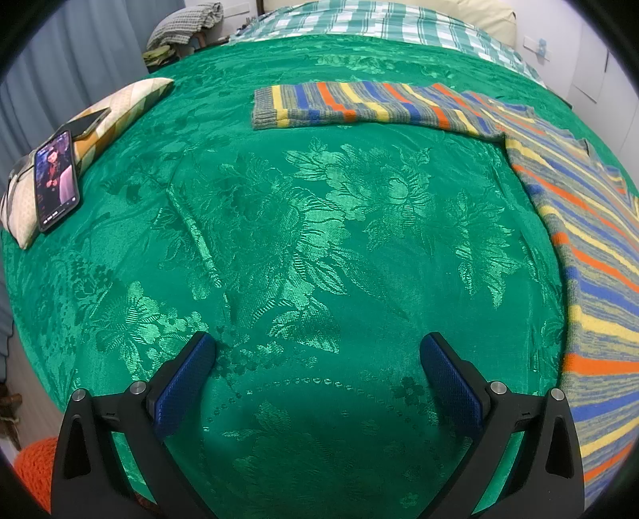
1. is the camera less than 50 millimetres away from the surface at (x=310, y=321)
nope
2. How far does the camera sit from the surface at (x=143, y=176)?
approx. 144 millimetres
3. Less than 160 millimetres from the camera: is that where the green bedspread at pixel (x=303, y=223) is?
yep
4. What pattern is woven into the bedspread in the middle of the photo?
Flowers and leaves
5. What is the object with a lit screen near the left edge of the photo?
A smartphone
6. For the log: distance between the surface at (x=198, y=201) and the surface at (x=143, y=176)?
approx. 76 millimetres
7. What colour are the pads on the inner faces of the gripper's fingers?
The pads are dark blue.
